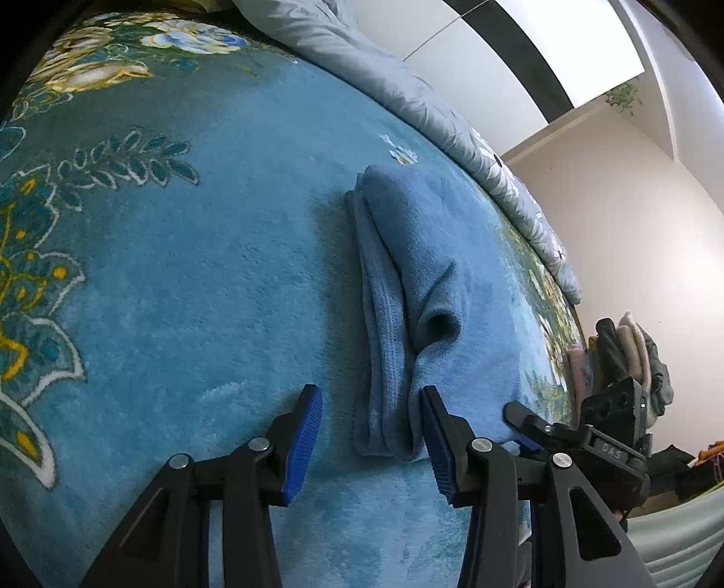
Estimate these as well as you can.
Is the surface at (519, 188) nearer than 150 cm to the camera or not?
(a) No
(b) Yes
b
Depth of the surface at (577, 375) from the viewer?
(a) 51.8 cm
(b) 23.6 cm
a
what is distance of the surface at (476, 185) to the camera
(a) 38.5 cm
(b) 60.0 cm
b
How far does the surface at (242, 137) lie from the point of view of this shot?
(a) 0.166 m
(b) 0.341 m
a
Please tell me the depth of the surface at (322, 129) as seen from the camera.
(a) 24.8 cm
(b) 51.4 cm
a
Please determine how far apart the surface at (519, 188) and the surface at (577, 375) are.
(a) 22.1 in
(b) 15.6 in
a
